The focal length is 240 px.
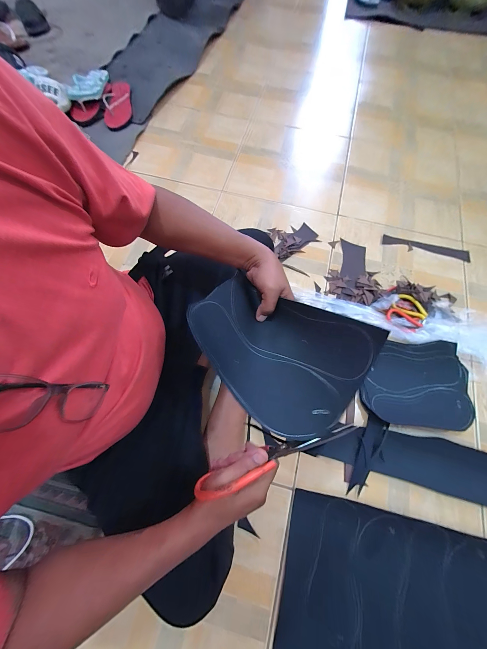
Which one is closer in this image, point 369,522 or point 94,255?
point 94,255

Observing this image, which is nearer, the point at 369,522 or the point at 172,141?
the point at 369,522

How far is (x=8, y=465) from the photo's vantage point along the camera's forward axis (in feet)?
0.635

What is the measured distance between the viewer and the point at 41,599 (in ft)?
0.802

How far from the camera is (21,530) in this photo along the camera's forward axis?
455mm

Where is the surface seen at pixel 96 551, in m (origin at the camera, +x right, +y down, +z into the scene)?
(-0.171, 0.265, 0.275)

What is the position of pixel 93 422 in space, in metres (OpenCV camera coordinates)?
(-0.177, 0.116, 0.279)

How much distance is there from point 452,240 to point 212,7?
1620 millimetres

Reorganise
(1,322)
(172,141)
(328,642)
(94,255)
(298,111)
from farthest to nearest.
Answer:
1. (298,111)
2. (172,141)
3. (328,642)
4. (94,255)
5. (1,322)

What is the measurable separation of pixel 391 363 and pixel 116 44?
184.4cm

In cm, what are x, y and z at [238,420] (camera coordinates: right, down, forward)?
(-1.1, 20.9, 51.5)

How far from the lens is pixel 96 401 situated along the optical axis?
274mm

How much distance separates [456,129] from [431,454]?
121.7 centimetres

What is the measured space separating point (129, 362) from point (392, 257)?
2.515 ft

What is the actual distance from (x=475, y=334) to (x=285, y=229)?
582 millimetres

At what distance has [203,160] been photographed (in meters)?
0.865

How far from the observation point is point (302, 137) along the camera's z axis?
35.49 inches

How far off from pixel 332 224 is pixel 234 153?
463mm

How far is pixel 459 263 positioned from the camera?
716mm

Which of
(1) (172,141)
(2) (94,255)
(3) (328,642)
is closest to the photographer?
(2) (94,255)

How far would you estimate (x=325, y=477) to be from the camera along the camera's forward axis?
51.3 cm

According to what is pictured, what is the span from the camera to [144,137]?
34.88 inches
